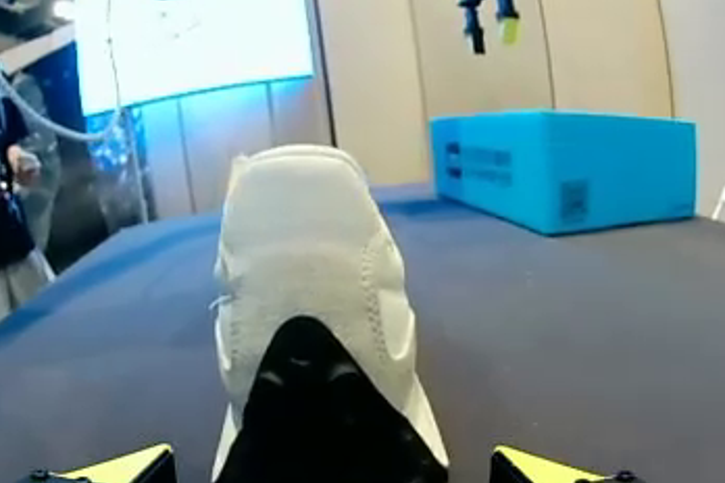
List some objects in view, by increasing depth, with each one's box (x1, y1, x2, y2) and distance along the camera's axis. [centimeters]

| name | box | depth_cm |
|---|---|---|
| white shoe | [213, 146, 448, 483] | 11.8 |
| blue cardboard box | [431, 110, 696, 235] | 43.0 |

